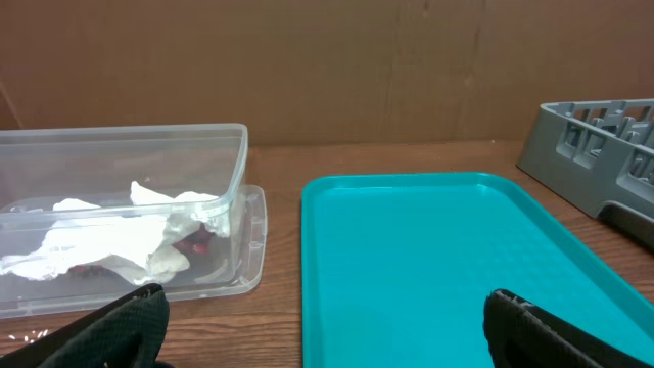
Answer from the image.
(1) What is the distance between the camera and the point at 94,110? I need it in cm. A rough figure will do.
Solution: About 56 cm from the camera.
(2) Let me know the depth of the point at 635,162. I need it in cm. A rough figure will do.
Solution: It's 39 cm away.
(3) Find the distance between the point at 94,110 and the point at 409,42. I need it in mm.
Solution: Roughly 540 mm.
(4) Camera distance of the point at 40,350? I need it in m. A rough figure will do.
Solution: Roughly 0.06 m.
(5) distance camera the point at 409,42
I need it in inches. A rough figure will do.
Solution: Roughly 21 in.
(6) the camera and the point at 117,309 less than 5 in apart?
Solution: Yes
